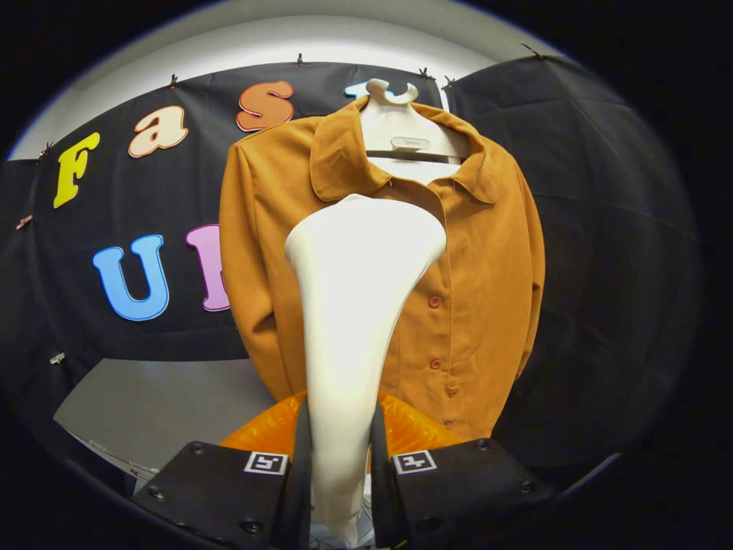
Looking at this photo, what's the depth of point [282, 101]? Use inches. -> 23.7 in
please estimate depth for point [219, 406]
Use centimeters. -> 26.8 cm
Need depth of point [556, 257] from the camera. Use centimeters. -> 61.6 cm
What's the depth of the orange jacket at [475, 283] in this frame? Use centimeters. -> 27.2 cm
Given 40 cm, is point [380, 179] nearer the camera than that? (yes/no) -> yes
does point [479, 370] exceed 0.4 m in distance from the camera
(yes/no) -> no
